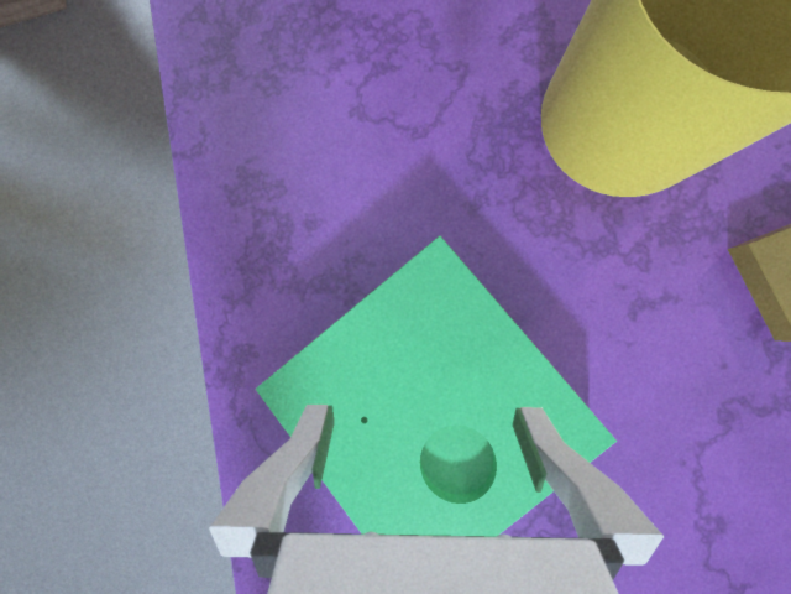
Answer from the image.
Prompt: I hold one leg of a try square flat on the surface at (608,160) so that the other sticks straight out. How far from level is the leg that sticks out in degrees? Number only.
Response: 1

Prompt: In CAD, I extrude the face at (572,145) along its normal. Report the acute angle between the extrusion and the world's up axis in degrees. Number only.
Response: 89

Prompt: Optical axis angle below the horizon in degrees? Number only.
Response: 84

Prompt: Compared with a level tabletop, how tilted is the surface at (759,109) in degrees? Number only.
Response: 90

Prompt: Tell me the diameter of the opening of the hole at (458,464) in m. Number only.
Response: 0.05

